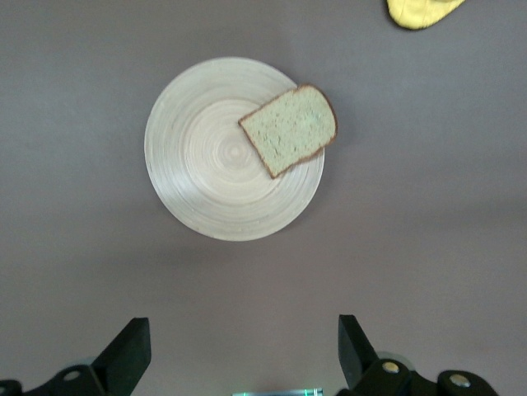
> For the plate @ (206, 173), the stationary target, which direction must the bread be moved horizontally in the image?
left
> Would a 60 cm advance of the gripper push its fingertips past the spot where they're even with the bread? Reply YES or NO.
YES
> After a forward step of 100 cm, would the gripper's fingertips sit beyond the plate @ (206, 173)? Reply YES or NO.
YES
